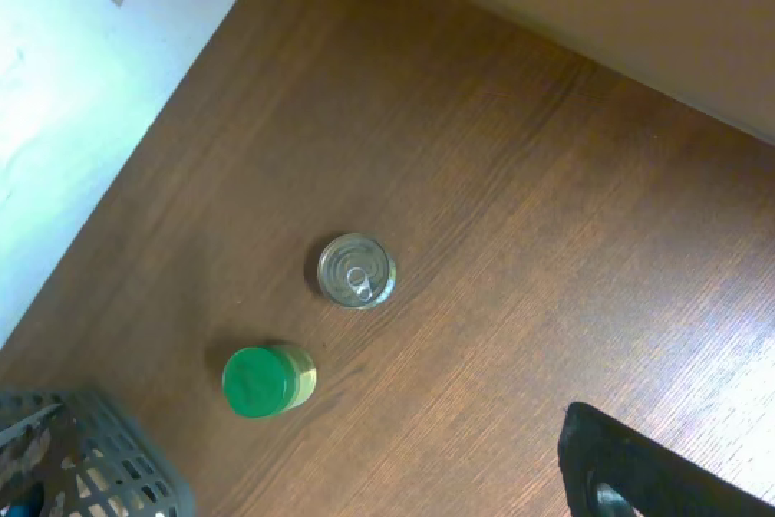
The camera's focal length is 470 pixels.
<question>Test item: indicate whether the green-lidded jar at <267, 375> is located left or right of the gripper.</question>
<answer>Easy: left.</answer>
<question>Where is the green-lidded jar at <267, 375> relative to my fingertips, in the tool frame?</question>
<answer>It's 0.052 m to the left, 0.203 m down and 0.268 m forward in the gripper's frame.</answer>
